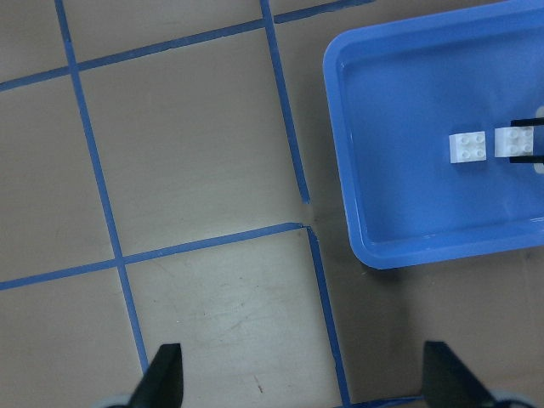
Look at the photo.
Find the depth of the spot at (336,137). 429 mm
Depth of the spot at (286,110) from the viewer? 463 mm
How far does the spot at (235,161) lie from the point of view of this shot? 471 mm
How far is the spot at (68,67) from where the picture was taken? 471 mm
Depth estimate for the spot at (501,62), please. 445 mm
Find out if the spot at (45,226) is farther than 240 mm from the camera Yes
